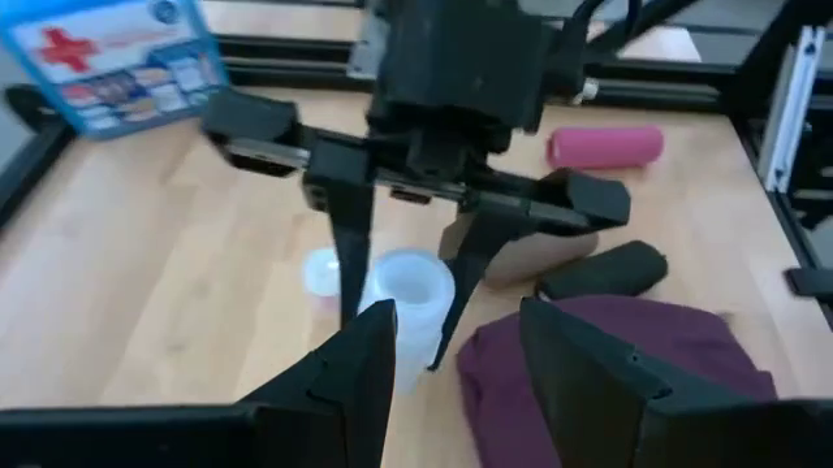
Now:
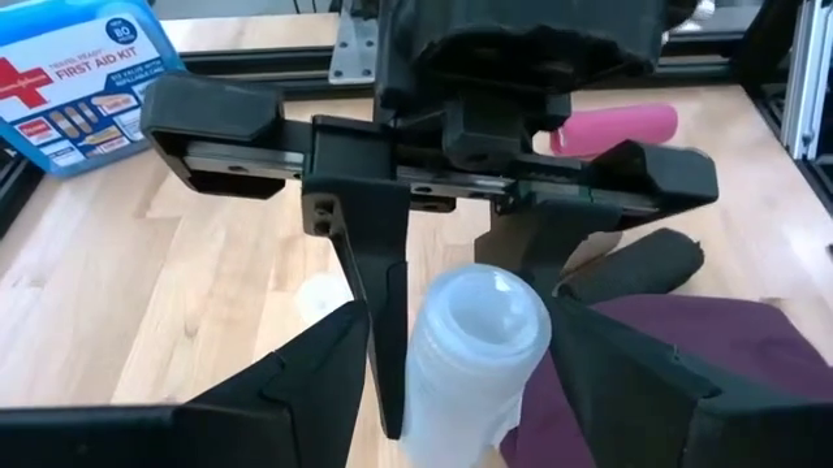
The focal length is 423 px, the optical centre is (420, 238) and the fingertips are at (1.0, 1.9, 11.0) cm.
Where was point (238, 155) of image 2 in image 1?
[263, 147]
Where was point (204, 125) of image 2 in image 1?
[243, 129]
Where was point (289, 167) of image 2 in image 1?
[298, 159]
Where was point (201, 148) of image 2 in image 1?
[238, 140]
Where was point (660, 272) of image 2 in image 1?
[628, 277]
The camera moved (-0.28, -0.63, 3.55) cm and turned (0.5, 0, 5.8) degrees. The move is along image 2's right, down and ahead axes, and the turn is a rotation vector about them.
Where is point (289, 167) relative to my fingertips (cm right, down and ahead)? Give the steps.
In image 1: (298, 159)
Lens distortion: small
Corrected for the turn = (298, 159) rotated by (-0.5, 0, -5.8) degrees = (291, 176)
Shift in y = 176 - 167 = 9 px, too small to triangulate
Estimated depth ≈ 12.3 cm
Right of the camera = (x - centre x) × depth / focal length = (289 - 420) × 12.3 / 423 = -3.8 cm
Down from the camera = (y - centre y) × depth / focal length = (167 - 238) × 12.3 / 423 = -2.1 cm
From the fingertips = (right, down, depth) - fingertips = (-3.8, -2.1, 12.3) - (1.0, 1.9, 11.0) = (-4.8, -4.0, 1.3) cm
Is that point where the fingertips would close? no
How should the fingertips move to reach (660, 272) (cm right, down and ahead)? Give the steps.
In image 1: (628, 277)
Lens distortion: small
Corrected for the turn = (628, 277) rotated by (-0.5, 0, -5.8) degrees = (631, 259)
Shift in x = 631 - 660 = -29 px
Pixels from centre = 631 - 420 = 211 px
Depth = (focal length × move right - pixels from centre × move ahead) / shift = (423 × (-0.28) - 211 × 3.55) / (-29) = (-118.44 - 749.05) / (-29) = -867.49 / (-29) = 29.9 cm
Right of the camera ≈ 17.2 cm
Down from the camera ≈ 2.5 cm
From the fingertips = (right, down, depth) - fingertips = (17.2, 2.5, 29.9) - (1.0, 1.9, 11.0) = (16.2, 0.6, 18.9) cm
Is that point where the fingertips would close? no
